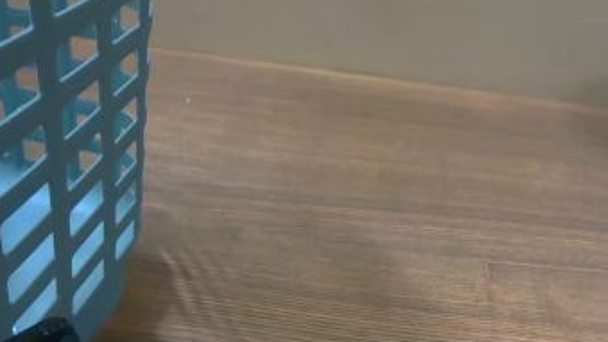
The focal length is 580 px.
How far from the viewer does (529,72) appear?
23.60 inches

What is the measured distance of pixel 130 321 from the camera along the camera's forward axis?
331 millimetres

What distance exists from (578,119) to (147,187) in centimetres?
42.0

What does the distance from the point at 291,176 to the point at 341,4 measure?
0.229m

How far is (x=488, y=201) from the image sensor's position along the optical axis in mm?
439

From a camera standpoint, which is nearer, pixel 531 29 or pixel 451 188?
pixel 451 188

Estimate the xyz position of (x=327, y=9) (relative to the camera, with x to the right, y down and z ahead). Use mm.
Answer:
(25, -168, 599)

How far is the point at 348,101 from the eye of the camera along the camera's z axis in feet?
1.879

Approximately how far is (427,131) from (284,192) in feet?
0.542

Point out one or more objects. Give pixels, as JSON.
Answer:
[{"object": "basket", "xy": [60, 33]}]

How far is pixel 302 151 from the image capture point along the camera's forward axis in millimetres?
486

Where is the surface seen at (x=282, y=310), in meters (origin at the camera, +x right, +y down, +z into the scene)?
(-0.011, 0.080, 0.341)

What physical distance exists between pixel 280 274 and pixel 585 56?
1.375 ft

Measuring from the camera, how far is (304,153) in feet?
1.597

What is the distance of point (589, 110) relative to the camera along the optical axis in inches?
23.12

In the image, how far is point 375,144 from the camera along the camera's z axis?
19.86 inches

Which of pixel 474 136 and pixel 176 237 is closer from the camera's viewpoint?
pixel 176 237

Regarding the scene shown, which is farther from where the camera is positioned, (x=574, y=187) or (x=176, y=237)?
(x=574, y=187)
